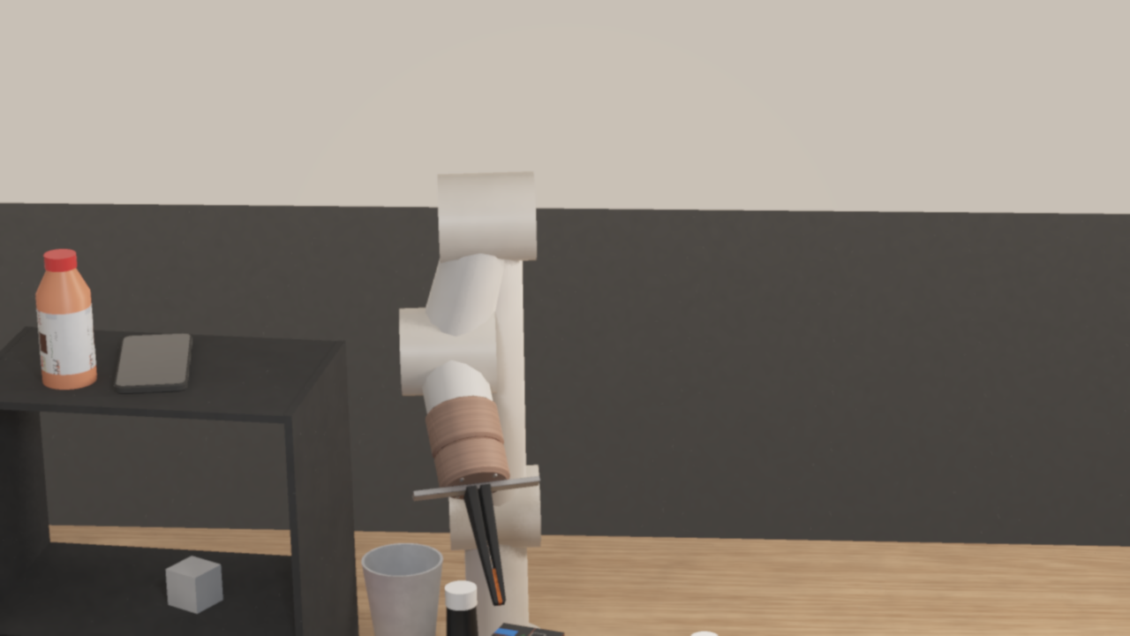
Depth reading at the spot at [676, 423]? Reply in plain English.

620 centimetres or so.

Depth reading at the spot at [107, 559]? Reply in plain English.

308 centimetres or so.

Depth reading at the bottle at pixel [65, 324]? Reply in plain English.

285 centimetres or so.

Depth reading at the phone at pixel [154, 364]? Reply in plain English.

291 centimetres or so.

Depth reading at the spot at [15, 247]? Reply in plain English.

737 centimetres or so.

Depth reading at the block at pixel [194, 584]? Reply in plain English.

294 centimetres or so.

Give the depth of the spot at [433, 213] relative to the camera. Reply in plain English.

Roughly 757 centimetres.

Can you tell me which is farther away, the spot at [373, 552] or the spot at [11, 365]? Reply in plain English.

The spot at [373, 552] is further away.

